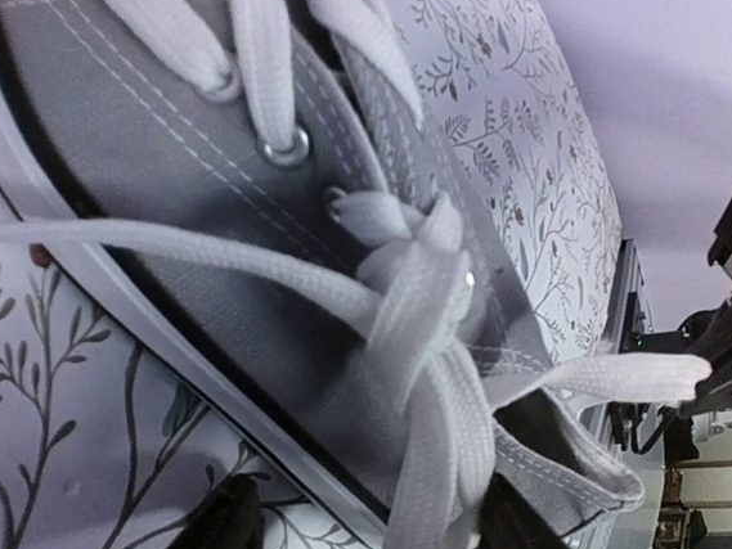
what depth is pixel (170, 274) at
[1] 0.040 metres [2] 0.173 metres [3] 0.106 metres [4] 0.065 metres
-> 4
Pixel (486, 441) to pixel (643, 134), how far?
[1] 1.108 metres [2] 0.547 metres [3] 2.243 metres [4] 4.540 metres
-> 2
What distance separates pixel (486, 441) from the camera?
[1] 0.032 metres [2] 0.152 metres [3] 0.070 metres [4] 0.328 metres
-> 3
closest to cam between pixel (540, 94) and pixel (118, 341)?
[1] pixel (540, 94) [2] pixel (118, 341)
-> 2
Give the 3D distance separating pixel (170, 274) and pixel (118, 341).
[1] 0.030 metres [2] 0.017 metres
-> 1
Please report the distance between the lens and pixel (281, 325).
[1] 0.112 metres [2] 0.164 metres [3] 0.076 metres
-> 3
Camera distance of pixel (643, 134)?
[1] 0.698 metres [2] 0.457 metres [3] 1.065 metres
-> 2
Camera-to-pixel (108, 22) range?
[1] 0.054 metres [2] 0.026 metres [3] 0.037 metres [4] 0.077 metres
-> 1
